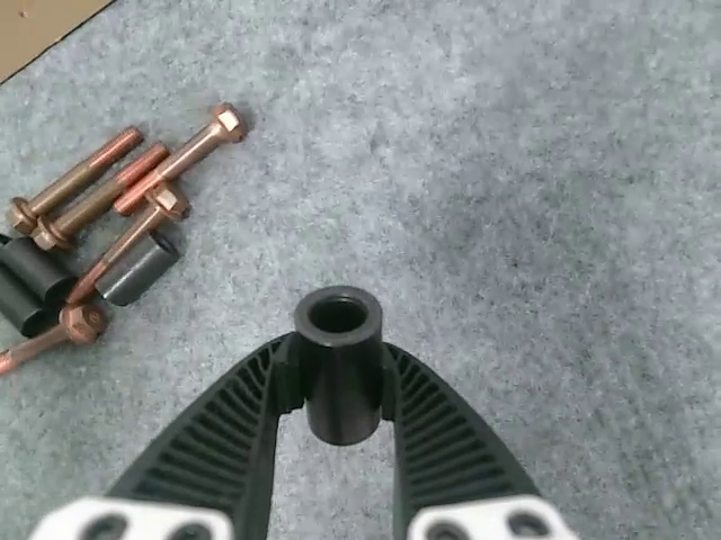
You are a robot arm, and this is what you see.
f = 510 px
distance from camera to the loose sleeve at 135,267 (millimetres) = 228
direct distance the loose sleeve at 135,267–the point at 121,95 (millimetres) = 98
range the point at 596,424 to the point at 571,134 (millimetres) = 119
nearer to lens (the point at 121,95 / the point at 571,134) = point at 571,134
